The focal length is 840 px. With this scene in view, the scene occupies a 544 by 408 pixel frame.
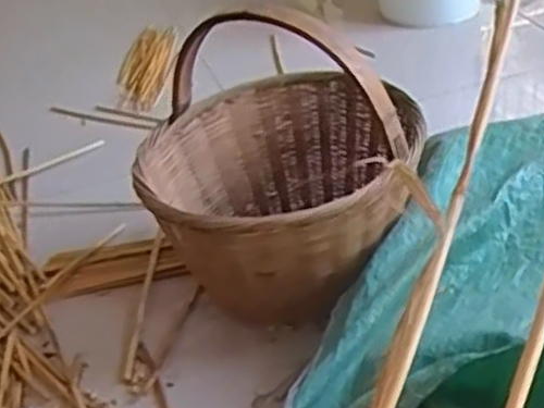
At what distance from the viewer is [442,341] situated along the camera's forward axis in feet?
3.122

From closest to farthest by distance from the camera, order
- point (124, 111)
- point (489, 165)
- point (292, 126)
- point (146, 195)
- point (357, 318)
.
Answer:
1. point (357, 318)
2. point (146, 195)
3. point (489, 165)
4. point (292, 126)
5. point (124, 111)

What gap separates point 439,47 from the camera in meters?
2.144

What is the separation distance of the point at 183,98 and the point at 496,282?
0.558 meters

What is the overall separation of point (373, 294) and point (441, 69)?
118.2cm

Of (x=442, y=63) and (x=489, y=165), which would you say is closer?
(x=489, y=165)

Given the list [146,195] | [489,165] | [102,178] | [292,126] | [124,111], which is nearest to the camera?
[146,195]

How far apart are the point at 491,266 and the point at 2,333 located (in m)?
0.731

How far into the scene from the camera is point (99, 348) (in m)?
1.258

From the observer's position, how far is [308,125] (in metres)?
1.444

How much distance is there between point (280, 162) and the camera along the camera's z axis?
4.785ft

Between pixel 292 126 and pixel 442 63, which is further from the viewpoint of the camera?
pixel 442 63

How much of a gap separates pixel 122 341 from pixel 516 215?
60.0 centimetres

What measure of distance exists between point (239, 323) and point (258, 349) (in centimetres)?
7.5

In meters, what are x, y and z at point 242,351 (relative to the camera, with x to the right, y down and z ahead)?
(-0.043, 0.214, 1.215)

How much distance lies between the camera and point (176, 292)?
4.430ft

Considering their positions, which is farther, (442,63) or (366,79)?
(442,63)

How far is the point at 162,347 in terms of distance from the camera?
124.7cm

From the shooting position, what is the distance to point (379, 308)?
3.377ft

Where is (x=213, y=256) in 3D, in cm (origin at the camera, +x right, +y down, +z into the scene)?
(-7.9, 7.1, 114.3)

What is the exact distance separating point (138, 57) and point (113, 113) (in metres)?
0.242

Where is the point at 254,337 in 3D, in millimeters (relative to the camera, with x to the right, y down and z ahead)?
(-26, 197, 1240)

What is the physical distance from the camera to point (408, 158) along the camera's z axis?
44.27 inches
